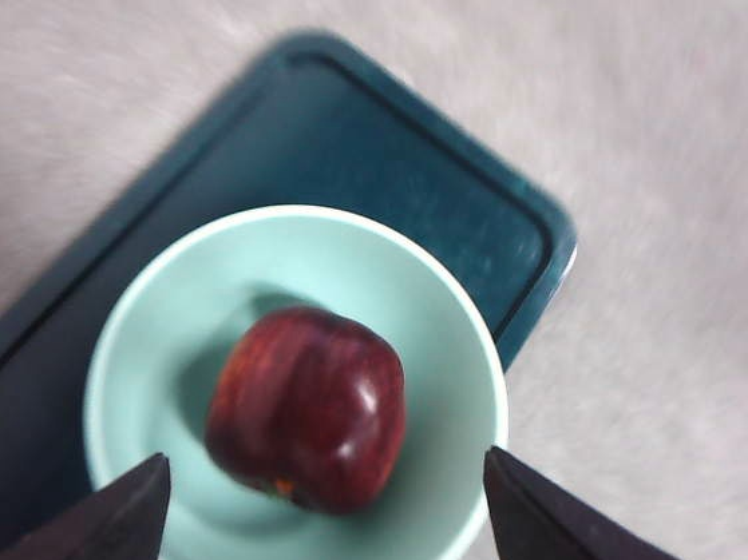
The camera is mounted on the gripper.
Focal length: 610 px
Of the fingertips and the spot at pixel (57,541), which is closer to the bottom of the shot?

The spot at pixel (57,541) is closer to the bottom edge than the fingertips.

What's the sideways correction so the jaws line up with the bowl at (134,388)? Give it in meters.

Should be 0.063 m left.

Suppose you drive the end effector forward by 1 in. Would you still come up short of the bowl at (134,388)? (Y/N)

Y

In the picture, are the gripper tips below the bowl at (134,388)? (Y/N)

Y.

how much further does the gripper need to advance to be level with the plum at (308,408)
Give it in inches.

About 2.3 in along the axis.

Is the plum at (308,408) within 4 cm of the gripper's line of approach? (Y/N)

Y

